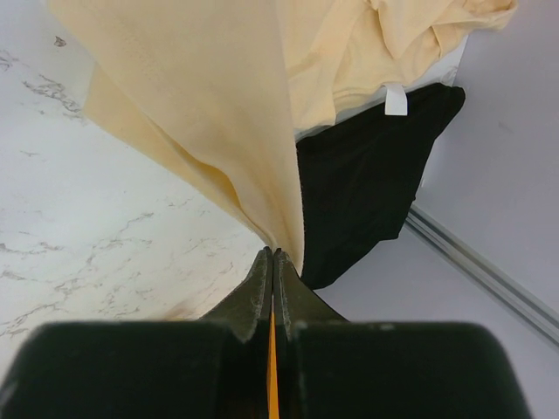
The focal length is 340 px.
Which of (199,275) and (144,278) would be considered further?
(199,275)

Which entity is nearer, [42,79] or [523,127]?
[42,79]

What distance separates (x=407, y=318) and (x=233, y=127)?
0.418 m

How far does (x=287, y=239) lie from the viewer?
0.149m

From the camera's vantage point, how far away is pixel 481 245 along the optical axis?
0.507m

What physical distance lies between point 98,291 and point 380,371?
33.2 centimetres

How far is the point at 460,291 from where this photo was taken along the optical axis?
0.505 metres

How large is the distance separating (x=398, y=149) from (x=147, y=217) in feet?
0.932

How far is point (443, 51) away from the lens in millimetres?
340

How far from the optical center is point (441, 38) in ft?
1.086

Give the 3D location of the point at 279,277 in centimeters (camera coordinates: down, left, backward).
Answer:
(2.1, -0.1, -10.9)

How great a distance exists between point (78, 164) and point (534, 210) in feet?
1.582

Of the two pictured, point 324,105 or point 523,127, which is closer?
point 324,105

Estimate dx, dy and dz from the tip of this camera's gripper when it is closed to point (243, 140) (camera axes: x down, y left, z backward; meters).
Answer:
(-0.058, 0.017, -0.032)

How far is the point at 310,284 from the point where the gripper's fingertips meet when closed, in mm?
330

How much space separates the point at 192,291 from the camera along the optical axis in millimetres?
388

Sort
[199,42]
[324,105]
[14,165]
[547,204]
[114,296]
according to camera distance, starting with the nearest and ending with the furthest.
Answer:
[199,42]
[14,165]
[324,105]
[114,296]
[547,204]

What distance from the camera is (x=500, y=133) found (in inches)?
15.95

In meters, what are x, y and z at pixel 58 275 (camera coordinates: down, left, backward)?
(0.052, 0.177, -0.271)

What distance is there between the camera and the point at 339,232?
432 mm

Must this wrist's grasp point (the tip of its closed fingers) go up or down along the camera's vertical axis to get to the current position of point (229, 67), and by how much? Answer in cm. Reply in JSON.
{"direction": "up", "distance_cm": 9.8}

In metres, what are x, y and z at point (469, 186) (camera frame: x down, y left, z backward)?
(-0.034, -0.270, -0.478)

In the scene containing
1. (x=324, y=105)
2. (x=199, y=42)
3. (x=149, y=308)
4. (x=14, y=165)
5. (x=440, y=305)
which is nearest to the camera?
(x=199, y=42)

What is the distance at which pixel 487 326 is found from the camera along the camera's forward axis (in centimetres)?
46.8

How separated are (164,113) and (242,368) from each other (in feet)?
0.540

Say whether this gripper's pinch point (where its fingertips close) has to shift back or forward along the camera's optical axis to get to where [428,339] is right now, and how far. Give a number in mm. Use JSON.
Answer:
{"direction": "back", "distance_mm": 116}

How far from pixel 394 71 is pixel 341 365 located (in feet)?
1.117
